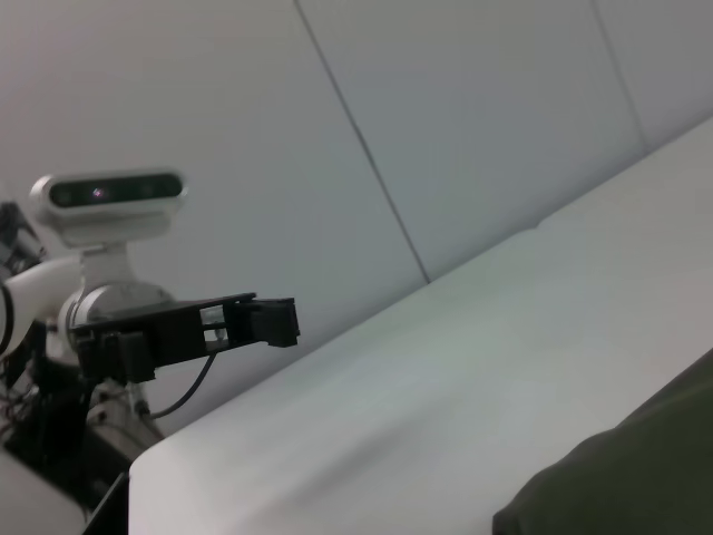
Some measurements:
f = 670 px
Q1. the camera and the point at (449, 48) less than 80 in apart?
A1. yes

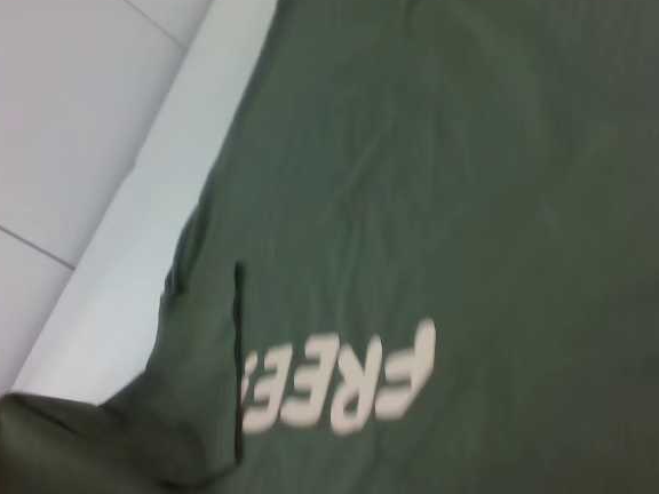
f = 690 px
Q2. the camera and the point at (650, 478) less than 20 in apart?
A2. yes

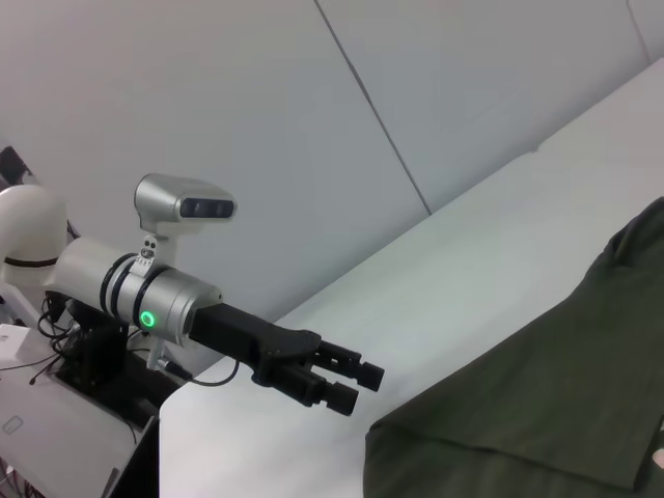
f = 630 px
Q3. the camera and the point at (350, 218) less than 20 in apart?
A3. no

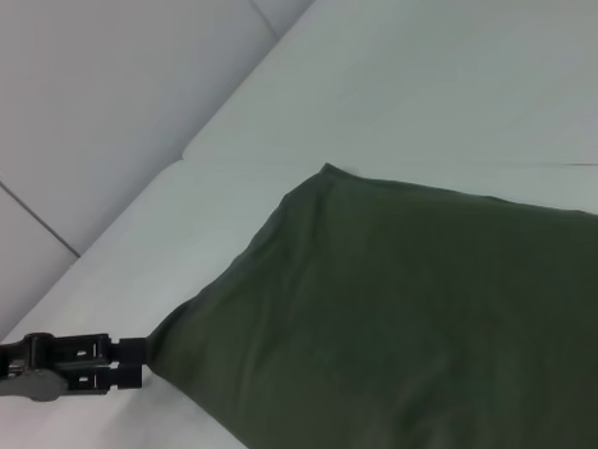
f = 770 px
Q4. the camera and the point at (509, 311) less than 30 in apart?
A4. yes

